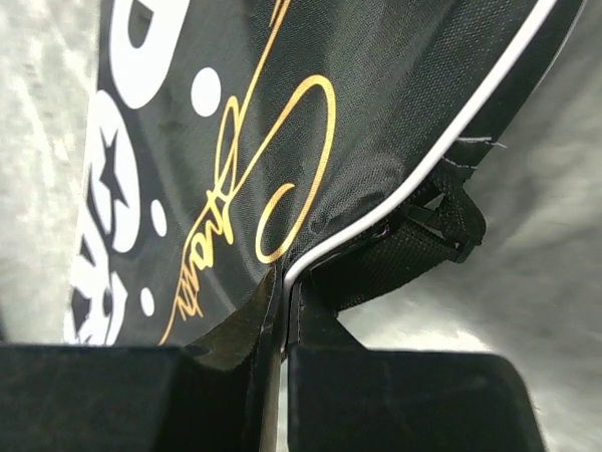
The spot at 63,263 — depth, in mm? 415 mm
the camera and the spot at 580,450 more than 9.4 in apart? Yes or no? no
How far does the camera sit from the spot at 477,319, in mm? 135 mm
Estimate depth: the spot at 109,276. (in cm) 29.6 cm
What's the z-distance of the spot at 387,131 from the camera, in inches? 4.6 in
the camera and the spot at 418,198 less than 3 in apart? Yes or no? no
